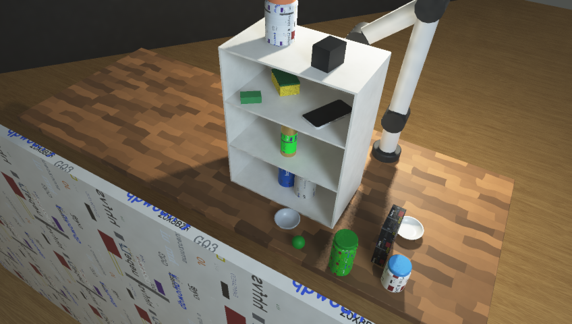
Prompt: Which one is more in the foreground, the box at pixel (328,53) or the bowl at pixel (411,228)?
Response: The box

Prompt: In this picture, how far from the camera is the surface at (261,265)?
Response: Approximately 0.54 meters

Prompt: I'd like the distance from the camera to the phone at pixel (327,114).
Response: Approximately 1.08 meters

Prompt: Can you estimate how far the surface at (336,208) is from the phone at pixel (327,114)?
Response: Approximately 0.28 meters

